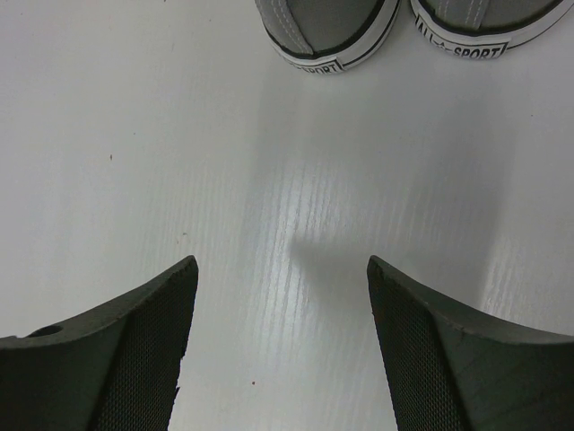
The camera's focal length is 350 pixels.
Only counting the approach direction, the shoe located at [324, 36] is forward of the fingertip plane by 7.0 cm.
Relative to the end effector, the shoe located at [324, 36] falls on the right.
